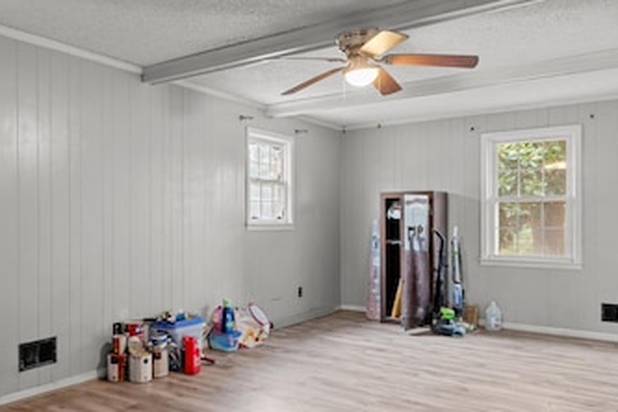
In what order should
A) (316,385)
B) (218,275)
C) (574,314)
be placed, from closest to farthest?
1. (316,385)
2. (218,275)
3. (574,314)

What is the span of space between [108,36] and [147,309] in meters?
2.26

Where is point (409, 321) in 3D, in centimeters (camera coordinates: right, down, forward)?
(106, 130, 661)

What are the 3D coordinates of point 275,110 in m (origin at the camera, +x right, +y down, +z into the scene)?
(-0.41, -1.06, 6.44)

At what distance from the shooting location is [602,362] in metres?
5.42

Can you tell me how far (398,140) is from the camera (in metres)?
7.56

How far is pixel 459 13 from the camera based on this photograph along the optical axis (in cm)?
349

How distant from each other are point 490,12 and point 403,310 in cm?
376

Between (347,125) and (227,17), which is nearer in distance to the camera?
(227,17)

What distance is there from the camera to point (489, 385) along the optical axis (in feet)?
14.9

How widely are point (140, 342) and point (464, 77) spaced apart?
3.57m

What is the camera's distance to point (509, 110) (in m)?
6.87

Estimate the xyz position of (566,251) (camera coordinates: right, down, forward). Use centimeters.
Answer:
(265, 50, 668)

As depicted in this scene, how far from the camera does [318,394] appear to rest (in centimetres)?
408

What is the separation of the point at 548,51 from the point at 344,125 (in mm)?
3233

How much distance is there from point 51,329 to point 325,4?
288 cm

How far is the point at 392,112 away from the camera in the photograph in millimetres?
6921

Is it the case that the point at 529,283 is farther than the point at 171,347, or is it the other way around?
the point at 529,283

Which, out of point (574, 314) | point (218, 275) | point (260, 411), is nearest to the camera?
point (260, 411)

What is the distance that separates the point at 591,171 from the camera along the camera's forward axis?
21.4 feet

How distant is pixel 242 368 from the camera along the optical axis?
472 centimetres

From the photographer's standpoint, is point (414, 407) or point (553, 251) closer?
point (414, 407)

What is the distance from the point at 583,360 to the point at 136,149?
14.1 feet
